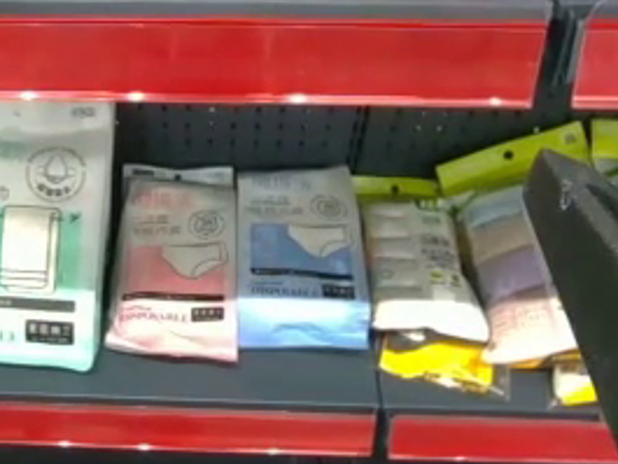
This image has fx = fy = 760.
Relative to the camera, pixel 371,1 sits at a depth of 35.7 cm.
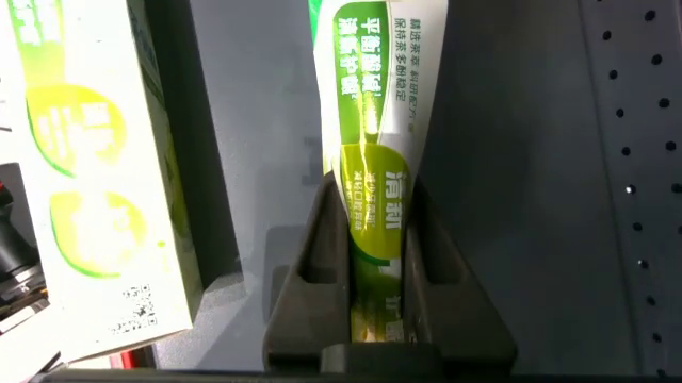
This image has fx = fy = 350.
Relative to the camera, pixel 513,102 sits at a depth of 22.4 cm.
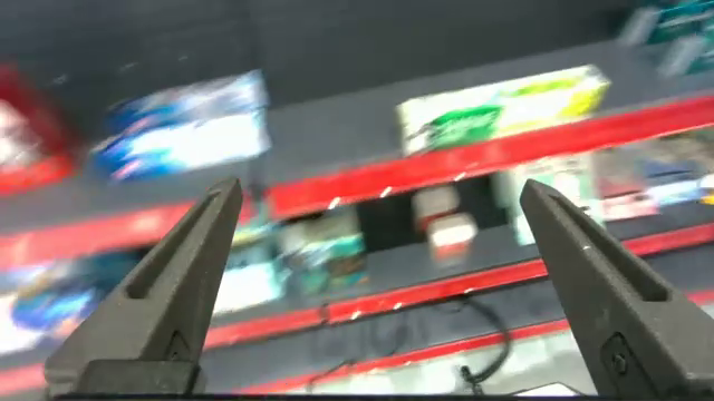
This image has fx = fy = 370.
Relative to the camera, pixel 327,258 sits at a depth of 66.1 cm.
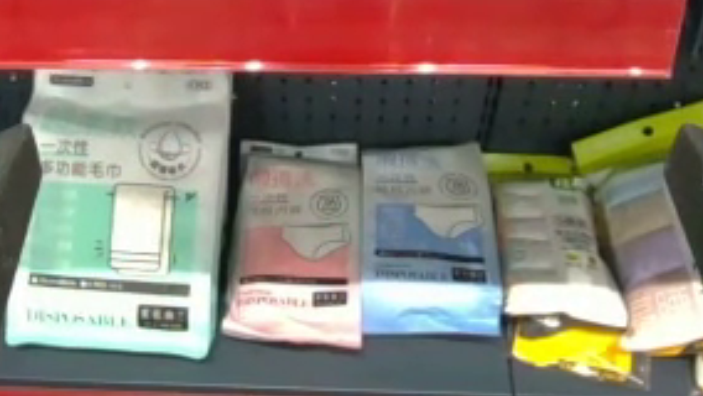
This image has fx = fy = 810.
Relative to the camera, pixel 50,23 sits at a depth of 35.3 cm.
